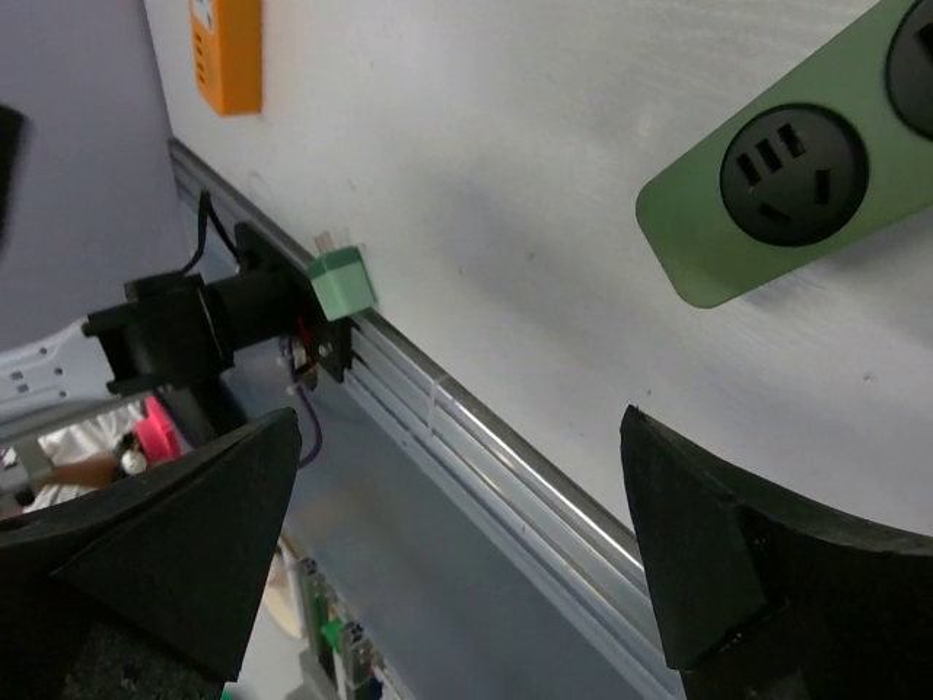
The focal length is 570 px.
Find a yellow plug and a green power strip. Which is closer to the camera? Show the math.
Yellow plug: at (225, 25), depth ≈ 38.7 cm
Green power strip: at (715, 263), depth ≈ 17.4 cm
Comparison: 17.4 < 38.7
Closer to the camera: green power strip
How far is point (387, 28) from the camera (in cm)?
29.9
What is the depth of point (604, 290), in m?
0.248
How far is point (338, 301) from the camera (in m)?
0.400
